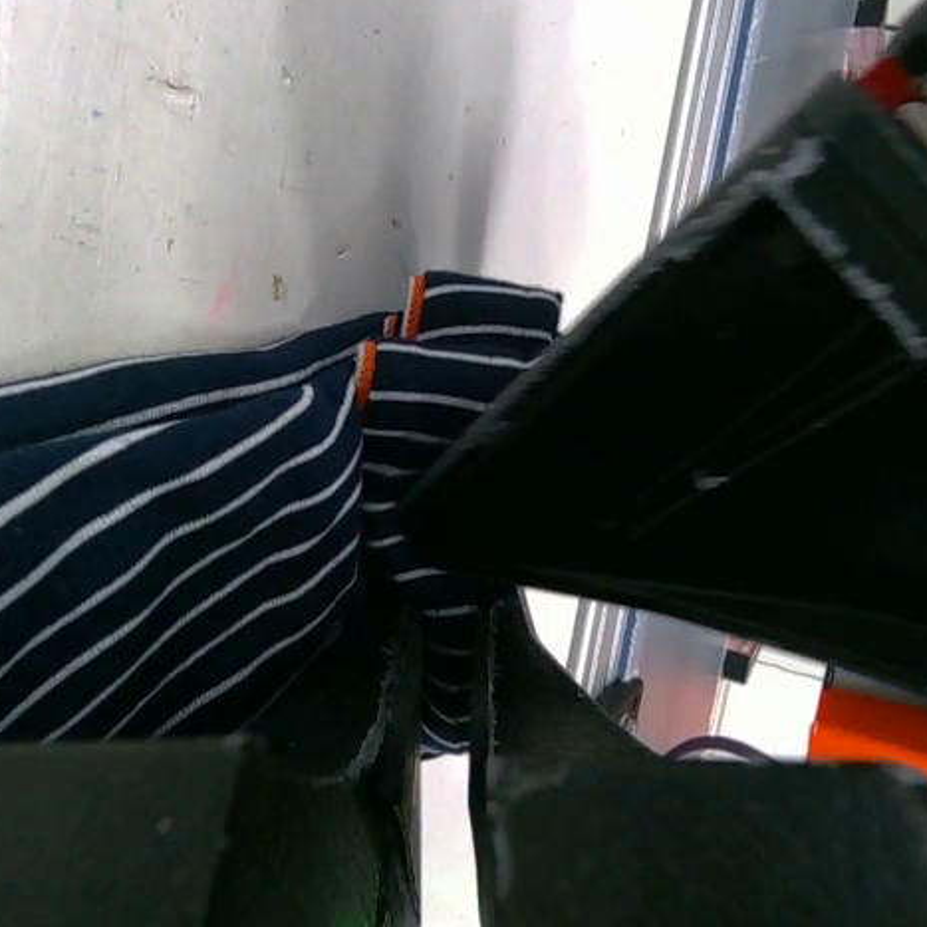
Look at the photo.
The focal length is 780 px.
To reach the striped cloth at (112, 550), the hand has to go left.
